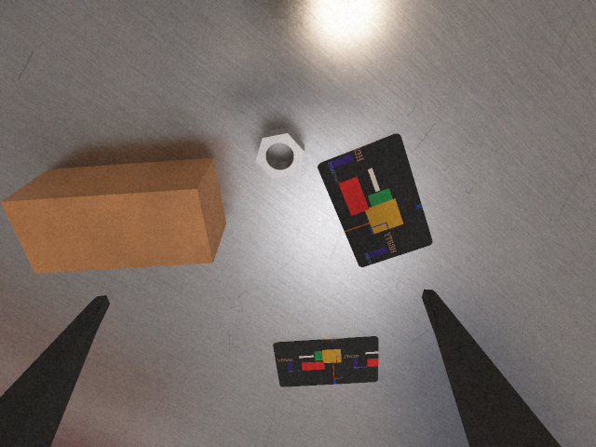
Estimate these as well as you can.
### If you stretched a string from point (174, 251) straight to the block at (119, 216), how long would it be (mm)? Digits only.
35

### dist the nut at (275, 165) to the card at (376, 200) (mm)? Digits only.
71

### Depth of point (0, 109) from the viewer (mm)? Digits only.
236

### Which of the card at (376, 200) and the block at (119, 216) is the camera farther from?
card

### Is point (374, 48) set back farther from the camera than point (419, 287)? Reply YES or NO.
NO

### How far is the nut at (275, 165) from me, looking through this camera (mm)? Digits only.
243

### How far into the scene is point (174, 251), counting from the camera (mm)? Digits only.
228

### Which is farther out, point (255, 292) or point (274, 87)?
point (255, 292)

